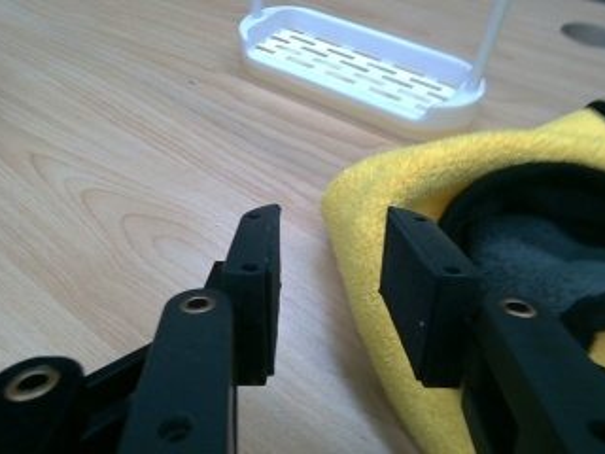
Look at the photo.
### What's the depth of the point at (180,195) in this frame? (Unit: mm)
The point at (180,195) appears at a camera distance of 206 mm.

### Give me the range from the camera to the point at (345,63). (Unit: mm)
The estimated depth of the point at (345,63) from the camera is 276 mm.

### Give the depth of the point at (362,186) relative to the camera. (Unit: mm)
The camera sees the point at (362,186) at a depth of 148 mm.

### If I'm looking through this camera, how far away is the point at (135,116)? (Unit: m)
The point at (135,116) sits 0.25 m from the camera.

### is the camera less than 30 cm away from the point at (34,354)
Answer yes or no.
Yes

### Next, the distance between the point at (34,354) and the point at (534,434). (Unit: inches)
The segment joining the point at (34,354) and the point at (534,434) has a length of 6 in.

